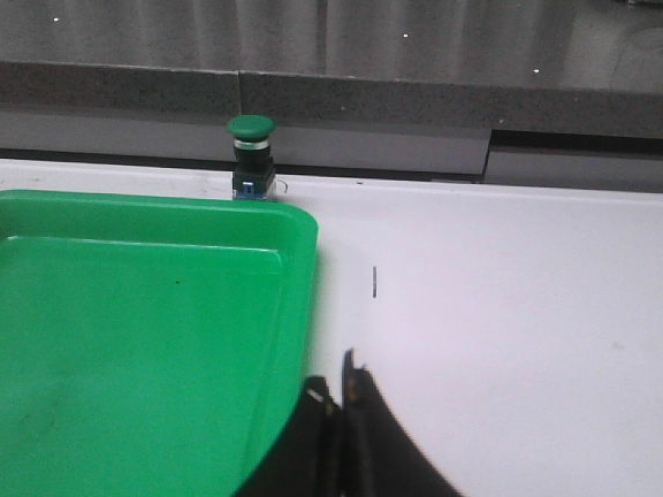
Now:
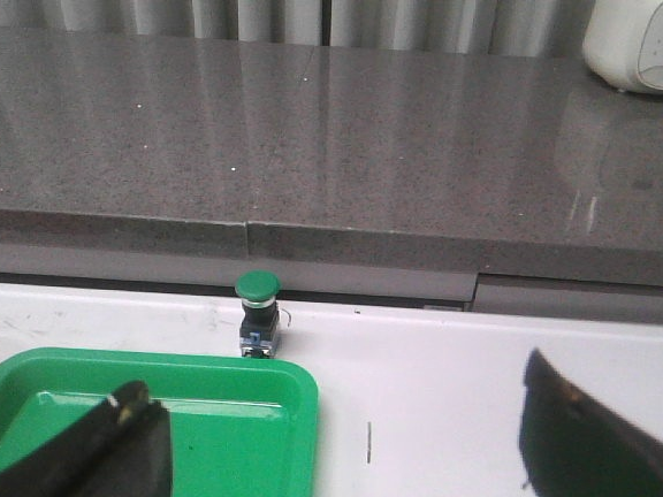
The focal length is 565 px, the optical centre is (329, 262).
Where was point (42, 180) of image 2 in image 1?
[18, 42]
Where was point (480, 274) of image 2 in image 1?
[493, 134]
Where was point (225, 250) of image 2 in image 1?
[215, 108]
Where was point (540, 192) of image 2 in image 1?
[556, 59]
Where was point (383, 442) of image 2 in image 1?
[390, 282]
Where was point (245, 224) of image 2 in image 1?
[237, 73]
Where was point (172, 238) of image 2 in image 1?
[157, 94]
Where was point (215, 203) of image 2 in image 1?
[205, 60]
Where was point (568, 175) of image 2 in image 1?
[584, 49]
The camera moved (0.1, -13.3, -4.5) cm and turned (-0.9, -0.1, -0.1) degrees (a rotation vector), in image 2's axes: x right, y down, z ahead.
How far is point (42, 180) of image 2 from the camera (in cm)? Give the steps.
In image 1: (18, 42)
Lens distortion: small
Without the rotation = (18, 42) rotated by (0.9, 0.1, 0.1) degrees = (18, 31)
Parallax in y = 31 - 180 = -149 px
Pixels from centre = 31 - 262 = -231 px
Depth = (focal length * move down - pixels from centre * move ahead) / parallax = (565 * (-13.3) - (-231) * (-4.5)) / (-149) = (-7514.5 - 1039.5) / (-149) = -8554 / (-149) = 57.4 cm
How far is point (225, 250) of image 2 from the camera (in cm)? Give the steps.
In image 1: (215, 108)
Lens distortion: small
Without the rotation = (215, 108) rotated by (0.9, 0.1, 0.1) degrees = (216, 98)
Parallax in y = 98 - 250 = -152 px
Pixels from centre = 98 - 262 = -164 px
Depth = (focal length * move down - pixels from centre * move ahead) / parallax = (565 * (-13.3) - (-164) * (-4.5)) / (-152) = (-7514.5 - 738) / (-152) = -8252.5 / (-152) = 54.3 cm
